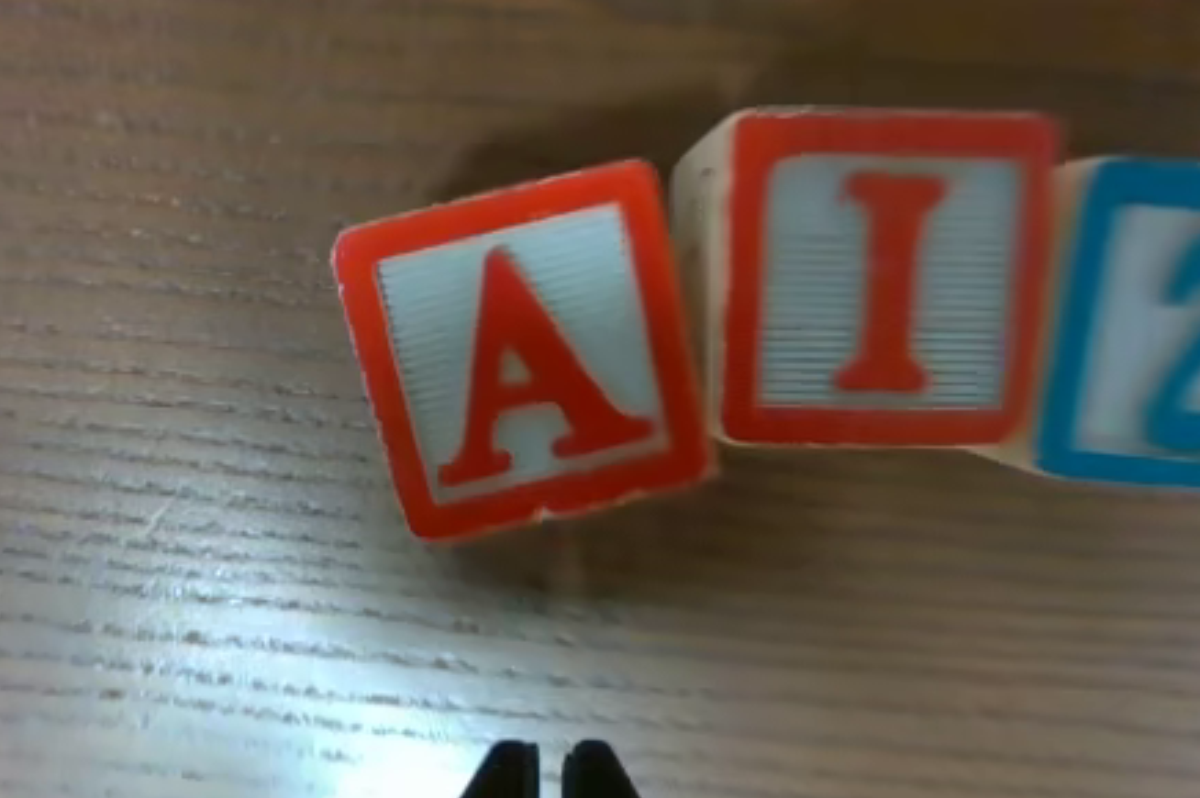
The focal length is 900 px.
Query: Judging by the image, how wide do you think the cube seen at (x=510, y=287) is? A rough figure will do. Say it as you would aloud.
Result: three centimetres
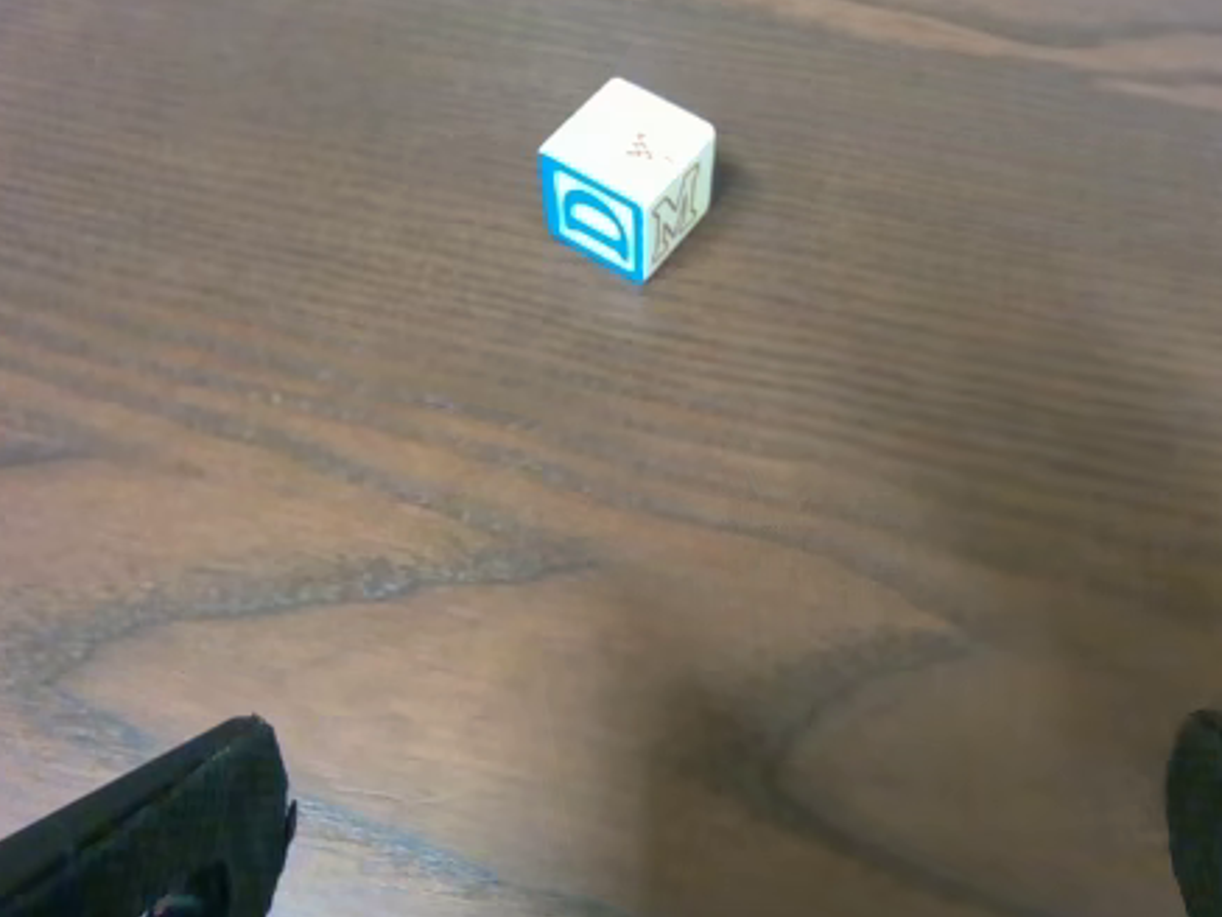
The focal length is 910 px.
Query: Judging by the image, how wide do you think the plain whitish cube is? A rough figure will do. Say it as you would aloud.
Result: four centimetres
